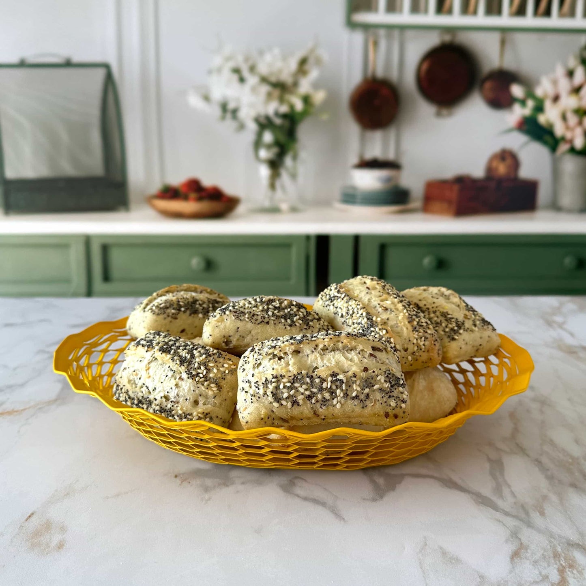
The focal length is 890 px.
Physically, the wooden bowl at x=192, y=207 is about 0.7 ft in length.
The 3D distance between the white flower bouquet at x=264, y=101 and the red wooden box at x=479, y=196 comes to 2.1 ft.
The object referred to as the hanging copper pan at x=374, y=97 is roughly 0.9 ft long.
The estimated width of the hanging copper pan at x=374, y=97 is 0.5 ft.
